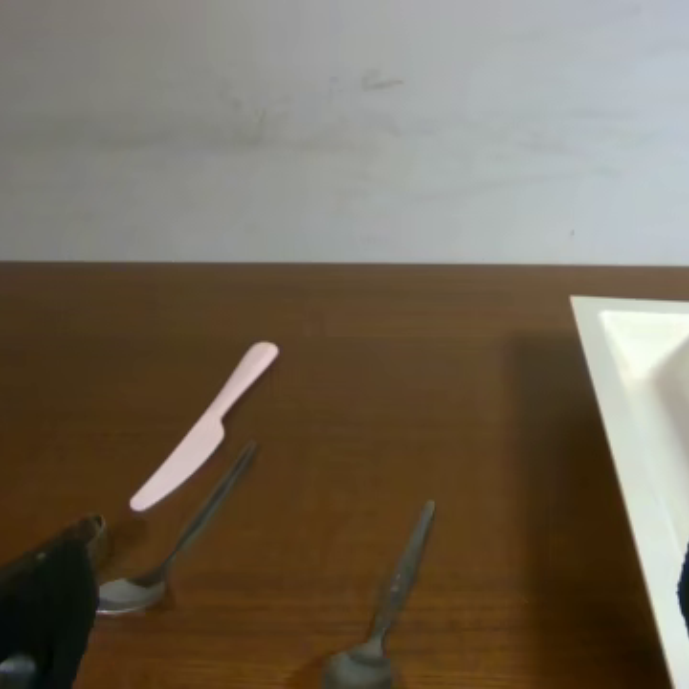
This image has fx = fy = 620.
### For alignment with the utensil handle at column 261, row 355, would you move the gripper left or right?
Left.

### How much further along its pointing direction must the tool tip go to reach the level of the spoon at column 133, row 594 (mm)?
Roughly 130 mm.

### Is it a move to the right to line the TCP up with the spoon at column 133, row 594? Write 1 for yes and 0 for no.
0

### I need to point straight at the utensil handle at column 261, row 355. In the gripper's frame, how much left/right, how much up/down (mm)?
98 mm to the left and 136 mm down.

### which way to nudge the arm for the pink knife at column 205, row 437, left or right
Left.

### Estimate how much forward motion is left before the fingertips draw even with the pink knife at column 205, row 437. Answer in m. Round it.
Roughly 0.25 m.

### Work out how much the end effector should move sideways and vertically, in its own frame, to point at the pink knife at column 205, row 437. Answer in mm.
115 mm to the left and 146 mm down.

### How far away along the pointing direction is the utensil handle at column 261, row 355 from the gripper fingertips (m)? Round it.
Roughly 0.34 m.

